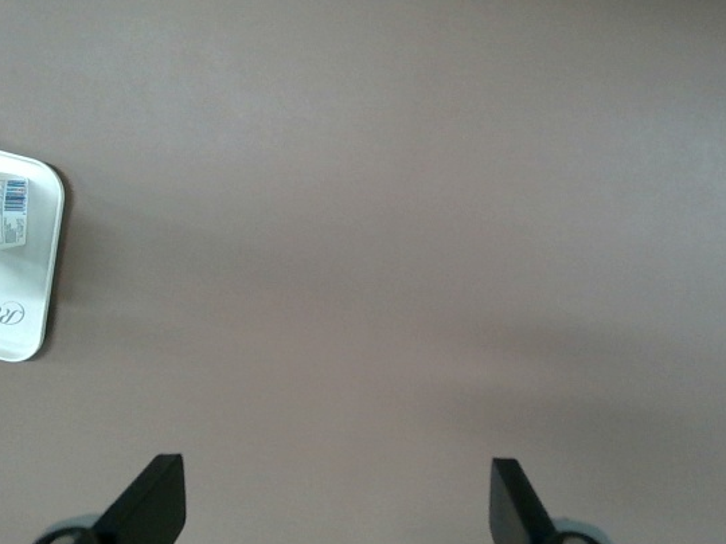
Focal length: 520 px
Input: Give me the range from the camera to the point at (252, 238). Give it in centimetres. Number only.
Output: 54.5
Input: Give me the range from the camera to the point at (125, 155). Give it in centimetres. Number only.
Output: 54.0
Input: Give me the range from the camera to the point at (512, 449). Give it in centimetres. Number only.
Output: 56.3
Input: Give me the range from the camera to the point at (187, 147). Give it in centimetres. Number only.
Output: 53.5
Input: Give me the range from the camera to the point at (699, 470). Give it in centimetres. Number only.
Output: 55.3
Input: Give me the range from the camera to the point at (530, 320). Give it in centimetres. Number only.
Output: 53.9
